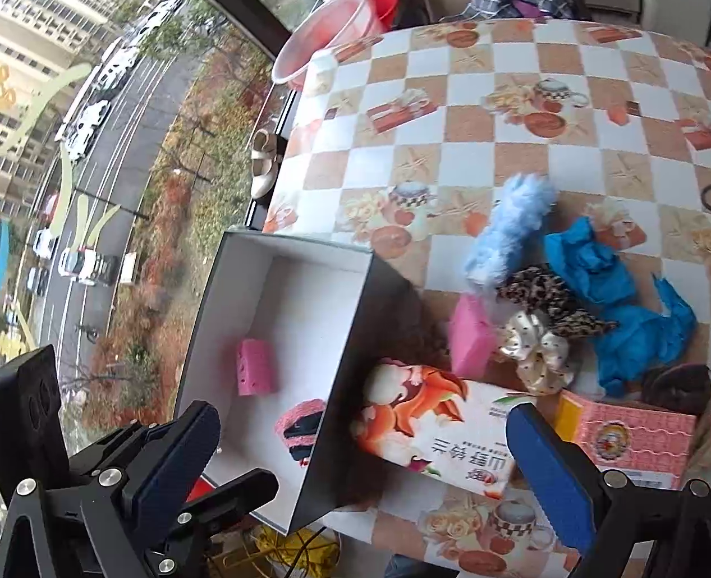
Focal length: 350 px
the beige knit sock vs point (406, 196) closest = Not in frame
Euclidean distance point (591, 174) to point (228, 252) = 431mm
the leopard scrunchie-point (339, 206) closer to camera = The leopard scrunchie
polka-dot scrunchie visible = Yes
